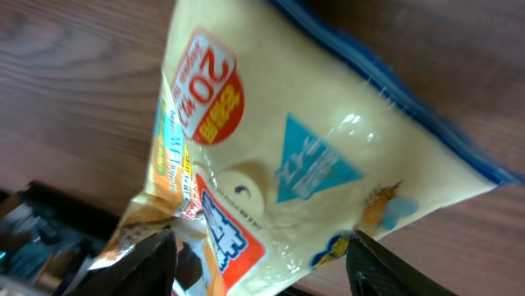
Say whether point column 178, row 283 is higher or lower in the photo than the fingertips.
lower

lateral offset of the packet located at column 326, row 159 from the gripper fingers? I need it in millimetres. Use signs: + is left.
-23

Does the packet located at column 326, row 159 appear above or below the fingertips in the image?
above

